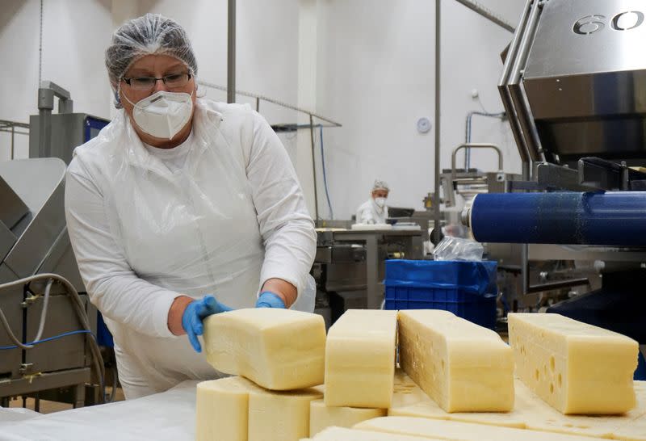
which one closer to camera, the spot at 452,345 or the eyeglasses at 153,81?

spot at 452,345

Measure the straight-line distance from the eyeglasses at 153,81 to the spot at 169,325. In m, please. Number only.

0.51

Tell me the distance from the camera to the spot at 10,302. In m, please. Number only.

2.51

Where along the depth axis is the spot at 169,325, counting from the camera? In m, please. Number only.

1.89

